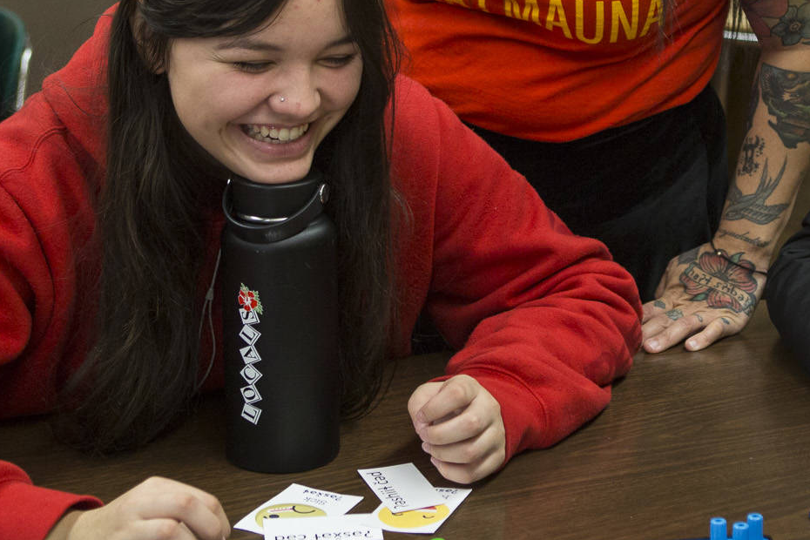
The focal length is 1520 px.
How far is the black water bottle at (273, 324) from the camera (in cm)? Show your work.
Edges: (276, 184), (286, 473)
Physical size ≈ 20.9 cm
Apparent size = √((286 - 276)² + (473 - 184)²) = 289 px
Depth = focal length · physical size / apparent size = 1520 · 20.9 / 289 = 109.9 cm
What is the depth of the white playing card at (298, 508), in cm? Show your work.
Edges: (234, 525), (363, 497)
Physical size ≈ 9.3 cm
Apparent size = √((363 - 234)² + (525 - 497)²) = 132 px
Depth = focal length · physical size / apparent size = 1520 · 9.3 / 132 = 107.1 cm
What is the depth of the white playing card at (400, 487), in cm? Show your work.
Edges: (357, 471), (442, 502)
Physical size ≈ 6.6 cm
Apparent size = √((442 - 357)² + (502 - 471)²) = 90 px
Depth = focal length · physical size / apparent size = 1520 · 6.6 / 90 = 111.5 cm
